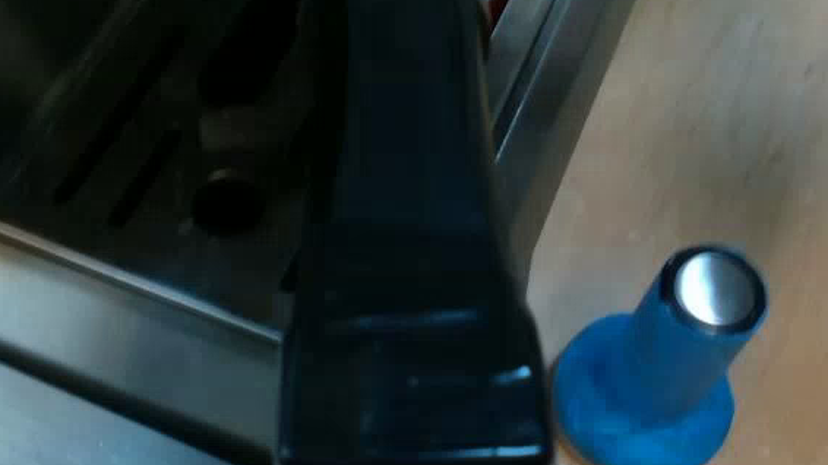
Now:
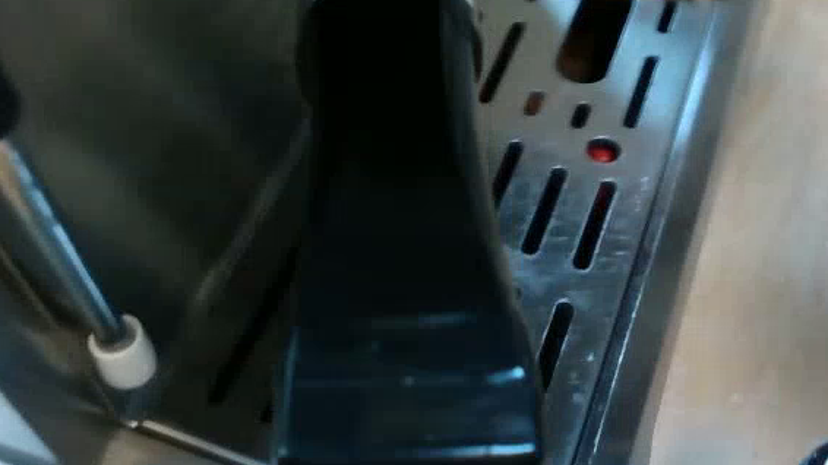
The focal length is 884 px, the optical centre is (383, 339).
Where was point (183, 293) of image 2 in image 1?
[32, 87]
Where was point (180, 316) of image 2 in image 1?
[30, 113]
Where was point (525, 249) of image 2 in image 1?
hidden
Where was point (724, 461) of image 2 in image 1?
[614, 297]
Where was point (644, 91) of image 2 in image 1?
out of view
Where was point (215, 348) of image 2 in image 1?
[68, 150]
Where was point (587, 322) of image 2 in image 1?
hidden
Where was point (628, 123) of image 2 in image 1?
out of view
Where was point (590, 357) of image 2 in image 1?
hidden
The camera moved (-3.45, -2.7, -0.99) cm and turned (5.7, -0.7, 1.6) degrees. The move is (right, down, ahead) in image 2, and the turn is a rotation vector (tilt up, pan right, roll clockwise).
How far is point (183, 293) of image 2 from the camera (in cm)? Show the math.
Match in image 1: (32, 87)
Lens distortion: small
Corrected for the turn = (32, 87) rotated by (-5.7, 0.7, -1.6) degrees = (47, 190)
Disparity in x = 47 - 183 = -136 px
Pixels from centre = 47 - 383 = -336 px
Depth = (focal length * move right - pixels from centre * move ahead) / disparity = (884 * (-3.45) - (-336) * (-0.99)) / (-136) = (-3049.8 - 332.64) / (-136) = -3382.44 / (-136) = 24.9 cm
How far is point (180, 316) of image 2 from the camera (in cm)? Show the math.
Match in image 1: (30, 113)
Lens distortion: small
Corrected for the turn = (30, 113) rotated by (-5.7, 0.7, -1.6) degrees = (44, 215)
Disparity in x = 44 - 180 = -136 px
Pixels from centre = 44 - 383 = -339 px
Depth = (focal length * move right - pixels from centre * move ahead) / disparity = (884 * (-3.45) - (-339) * (-0.99)) / (-136) = (-3049.8 - 335.61) / (-136) = -3385.41 / (-136) = 24.9 cm
